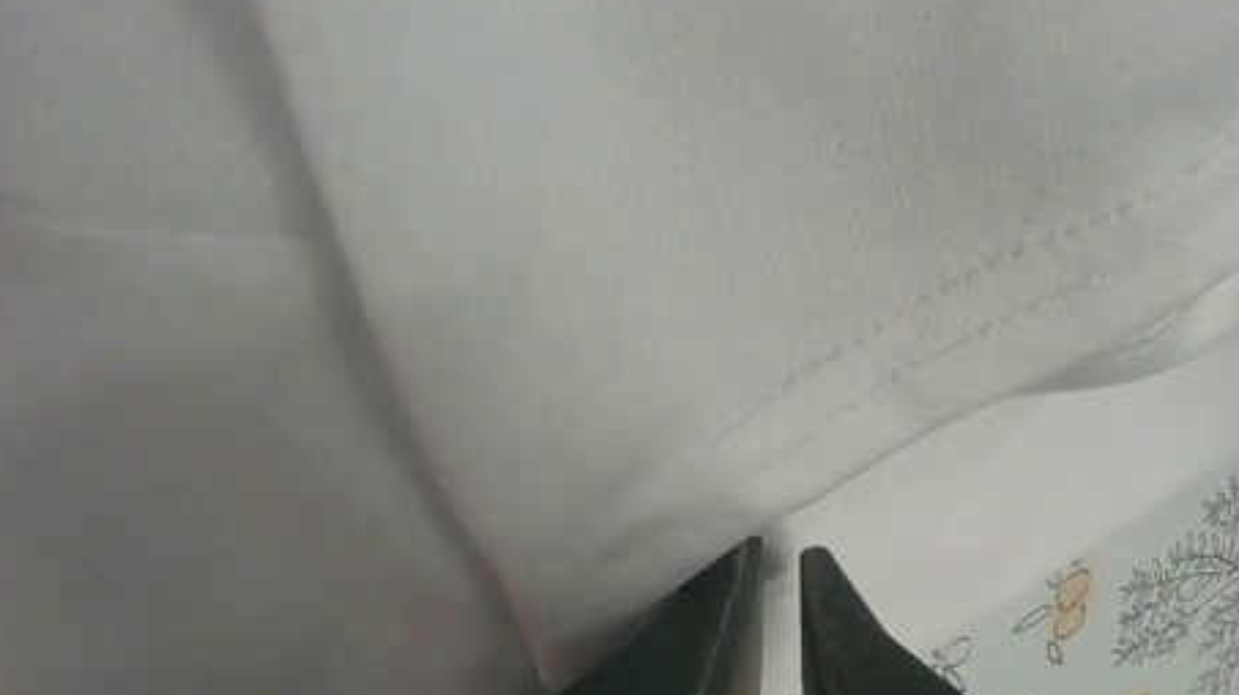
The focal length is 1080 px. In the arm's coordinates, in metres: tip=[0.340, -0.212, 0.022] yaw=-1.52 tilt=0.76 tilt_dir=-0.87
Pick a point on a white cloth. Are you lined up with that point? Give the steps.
White cloth: pixel (515, 173)
Spot straight below the gripper: (754, 553)
Offset right in the image ≈ -0.033 m
Offset up in the image ≈ 0.059 m
Image right, in the arm's axes = (cos(yaw), sin(yaw)) = (cos(-1.52), sin(-1.52)) = (0.051, -0.999)
Image up, in the arm's axes = (-sin(yaw), cos(yaw)) = (0.999, 0.051)
Move = offset right × image right + offset up × image up = -0.033 × (0.051, -0.999) + 0.059 × (0.999, 0.051) = (0.057, 0.036) m
Target = tip + move = (0.340, -0.212) + (0.057, 0.036) = (0.397, -0.176) m
Distance to move = √(0.057² + 0.036²) = 0.067 m
Lined up (within 0.02 m)? 0.067 ≥ 0.02, so no
